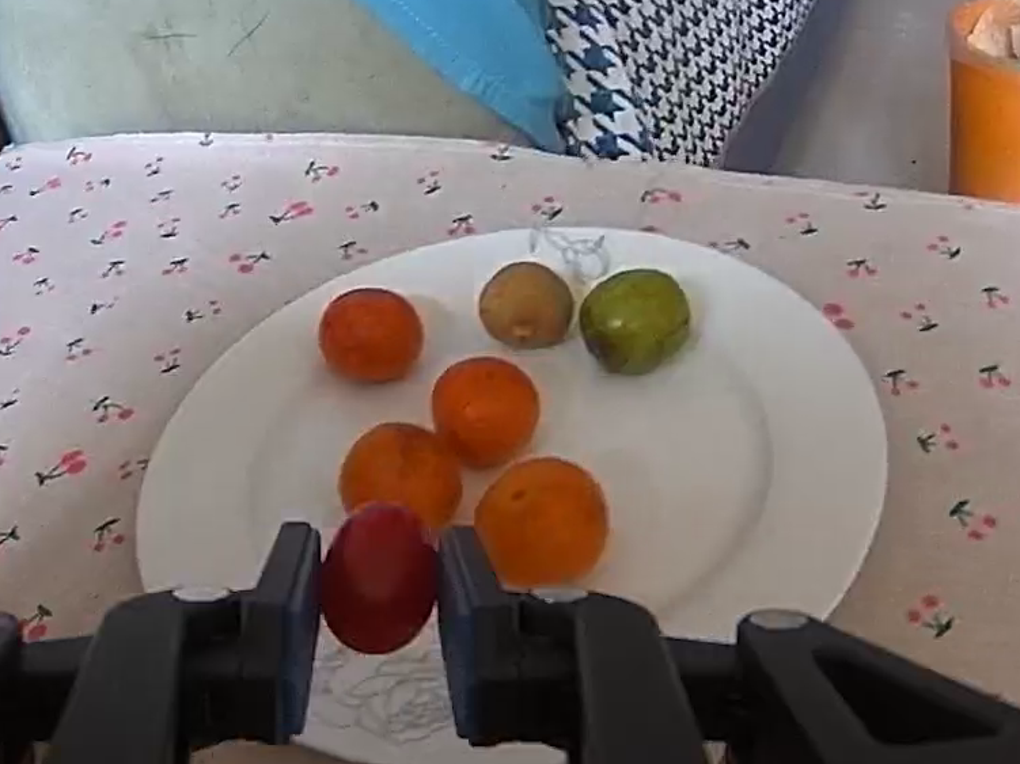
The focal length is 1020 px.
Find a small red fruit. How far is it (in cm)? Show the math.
Location: (380, 573)
Edges: (379, 502), (379, 654)
Apparent size = 654 - 502 = 152 px
Physical size ~ 2.1 cm
Distance from the camera = focal length * physical size / apparent size = 1020 * 2.1 / 152 = 14.1 cm
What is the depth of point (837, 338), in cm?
27.2
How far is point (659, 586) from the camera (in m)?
0.230
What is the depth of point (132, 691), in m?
0.076
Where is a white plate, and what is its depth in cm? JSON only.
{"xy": [797, 459], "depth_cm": 24.6}
